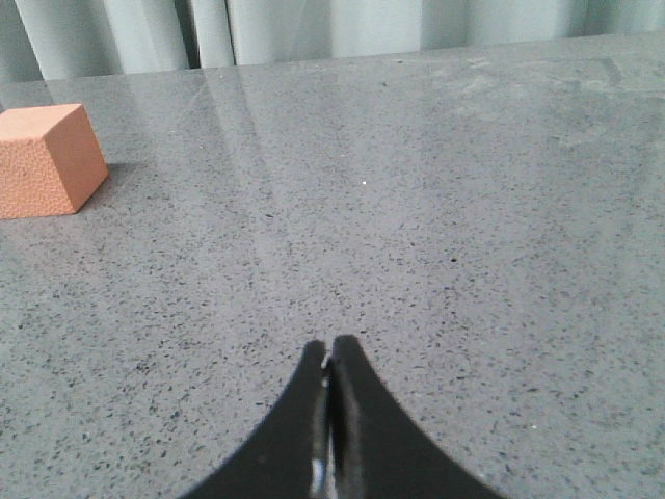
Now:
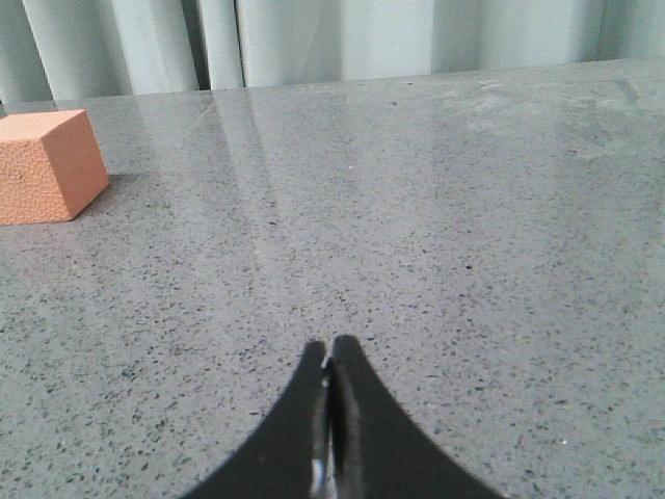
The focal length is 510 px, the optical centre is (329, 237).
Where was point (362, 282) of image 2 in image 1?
[354, 275]
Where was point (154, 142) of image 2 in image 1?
[148, 128]
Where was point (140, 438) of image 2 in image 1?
[158, 428]
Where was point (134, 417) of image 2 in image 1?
[151, 408]
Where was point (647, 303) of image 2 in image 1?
[615, 294]
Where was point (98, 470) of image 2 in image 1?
[121, 458]
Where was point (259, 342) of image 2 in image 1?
[261, 336]
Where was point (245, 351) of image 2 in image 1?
[249, 345]
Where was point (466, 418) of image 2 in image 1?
[448, 406]
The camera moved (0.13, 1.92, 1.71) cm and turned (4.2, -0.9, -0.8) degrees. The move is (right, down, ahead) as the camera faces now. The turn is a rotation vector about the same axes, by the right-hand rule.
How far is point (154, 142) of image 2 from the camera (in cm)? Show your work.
Match in image 1: (148, 128)
Lens distortion: small
Without the rotation = (148, 128) rotated by (-4.2, 0.9, 0.8) degrees = (160, 165)
Parallax in y = 165 − 142 = 23 px
Pixels from centre = 165 − 237 = -72 px
Depth = (focal length × move down − pixels from centre × move ahead) / parallax = (510 × 1.92 − (-72) × 1.71) / 23 = (979.2 − (-123.12)) / 23 = 1102.32 / 23 = 47.9 cm
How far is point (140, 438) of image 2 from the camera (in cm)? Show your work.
Match in image 1: (158, 428)
Lens distortion: small
Without the rotation = (158, 428) rotated by (-4.2, 0.9, 0.8) degrees = (159, 468)
Parallax in y = 468 − 438 = 30 px
Pixels from centre = 468 − 237 = 231 px
Depth = (focal length × move down − pixels from centre × move ahead) / parallax = (510 × 1.92 − 231 × 1.71) / 30 = (979.2 − 395.01) / 30 = 584.19 / 30 = 19.5 cm
